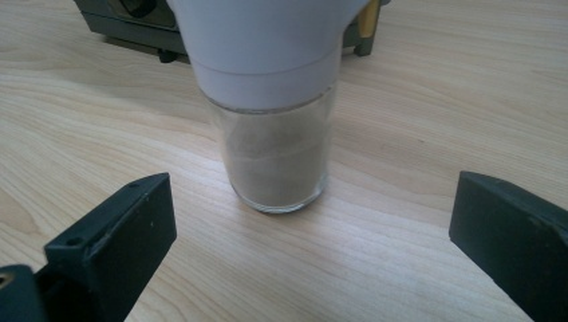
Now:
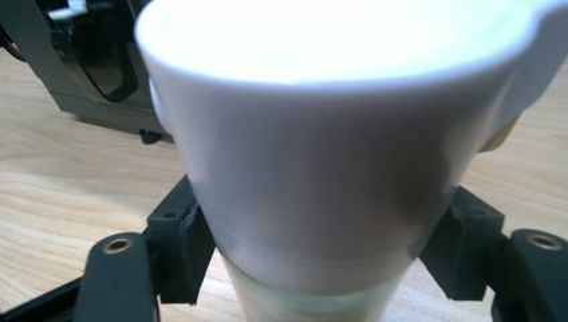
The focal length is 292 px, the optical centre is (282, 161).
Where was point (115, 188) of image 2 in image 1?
[137, 94]
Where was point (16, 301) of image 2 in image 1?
[64, 163]
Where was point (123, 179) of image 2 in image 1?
[143, 88]
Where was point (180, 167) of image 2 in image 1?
[190, 81]
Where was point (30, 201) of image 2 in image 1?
[69, 101]
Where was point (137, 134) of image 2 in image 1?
[156, 55]
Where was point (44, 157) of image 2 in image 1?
[79, 69]
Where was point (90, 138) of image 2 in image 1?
[116, 56]
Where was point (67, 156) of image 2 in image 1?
[97, 69]
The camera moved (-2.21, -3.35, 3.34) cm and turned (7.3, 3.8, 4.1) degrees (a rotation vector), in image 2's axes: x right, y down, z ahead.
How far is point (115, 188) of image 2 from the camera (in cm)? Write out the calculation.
In image 1: (137, 94)
Lens distortion: small
Corrected for the turn = (137, 94) rotated by (-7.3, -3.8, -4.1) degrees = (112, 142)
Parallax in y = 142 - 188 = -46 px
Pixels from centre = 142 - 161 = -19 px
Depth = (focal length × move down - pixels from centre × move ahead) / parallax = (292 × (-3.35) - (-19) × 3.34) / (-46) = (-978.2 - (-63.46)) / (-46) = -914.74 / (-46) = 19.9 cm
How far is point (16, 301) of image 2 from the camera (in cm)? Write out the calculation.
In image 1: (64, 163)
Lens distortion: small
Corrected for the turn = (64, 163) rotated by (-7.3, -3.8, -4.1) degrees = (31, 219)
Parallax in y = 219 - 301 = -82 px
Pixels from centre = 219 - 161 = 58 px
Depth = (focal length × move down - pixels from centre × move ahead) / parallax = (292 × (-3.35) - 58 × 3.34) / (-82) = (-978.2 - 193.72) / (-82) = -1171.92 / (-82) = 14.3 cm
